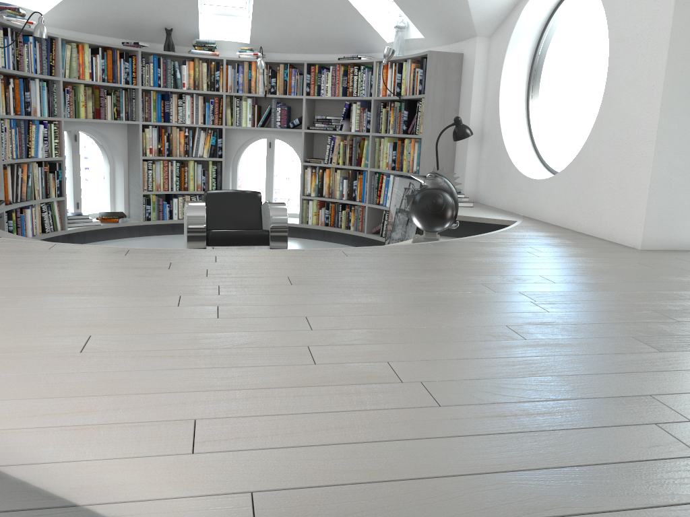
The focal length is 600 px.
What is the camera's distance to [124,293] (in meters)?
2.05

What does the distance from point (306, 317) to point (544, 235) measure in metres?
2.36

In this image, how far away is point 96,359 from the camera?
1.48m

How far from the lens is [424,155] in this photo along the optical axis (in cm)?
568

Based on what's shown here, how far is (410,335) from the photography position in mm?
1769

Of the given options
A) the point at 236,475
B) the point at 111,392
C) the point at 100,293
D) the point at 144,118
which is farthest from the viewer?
the point at 144,118

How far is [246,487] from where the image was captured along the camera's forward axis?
0.98 m

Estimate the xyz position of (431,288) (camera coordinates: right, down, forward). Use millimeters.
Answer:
(337, 187, 2327)

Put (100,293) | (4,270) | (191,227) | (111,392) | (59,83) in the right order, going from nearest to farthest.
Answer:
(111,392) → (100,293) → (4,270) → (191,227) → (59,83)

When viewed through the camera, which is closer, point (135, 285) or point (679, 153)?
point (135, 285)

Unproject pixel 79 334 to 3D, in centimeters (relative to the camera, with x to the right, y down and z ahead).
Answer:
(-73, 26, 164)

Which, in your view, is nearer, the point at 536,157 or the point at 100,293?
the point at 100,293

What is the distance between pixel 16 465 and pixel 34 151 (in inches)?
205

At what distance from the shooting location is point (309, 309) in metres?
1.97

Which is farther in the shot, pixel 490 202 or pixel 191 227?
pixel 490 202

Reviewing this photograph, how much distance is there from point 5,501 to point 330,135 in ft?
20.3

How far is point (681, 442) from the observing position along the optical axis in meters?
1.20

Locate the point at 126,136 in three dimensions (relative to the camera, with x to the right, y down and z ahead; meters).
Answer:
(-2.49, -1.19, 6.80)

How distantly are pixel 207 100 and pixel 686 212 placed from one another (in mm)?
5388

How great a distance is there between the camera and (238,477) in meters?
1.01

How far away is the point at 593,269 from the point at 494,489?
205 centimetres

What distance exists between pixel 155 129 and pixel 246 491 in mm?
6243

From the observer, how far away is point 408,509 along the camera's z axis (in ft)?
3.10
